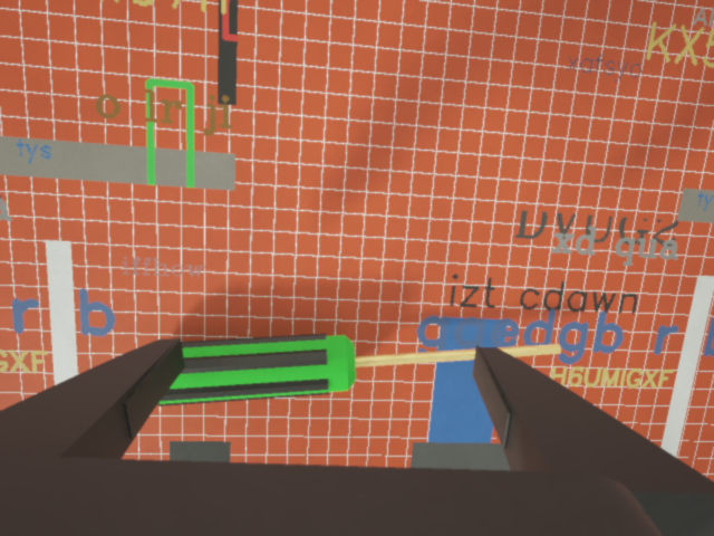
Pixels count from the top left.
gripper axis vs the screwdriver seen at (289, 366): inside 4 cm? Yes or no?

yes

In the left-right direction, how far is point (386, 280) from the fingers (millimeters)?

right by 19 mm

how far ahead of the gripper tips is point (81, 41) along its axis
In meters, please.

0.046 m

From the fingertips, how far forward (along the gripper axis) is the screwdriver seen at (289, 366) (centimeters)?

1.6 cm

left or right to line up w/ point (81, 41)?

left

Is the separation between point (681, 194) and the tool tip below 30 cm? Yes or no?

yes

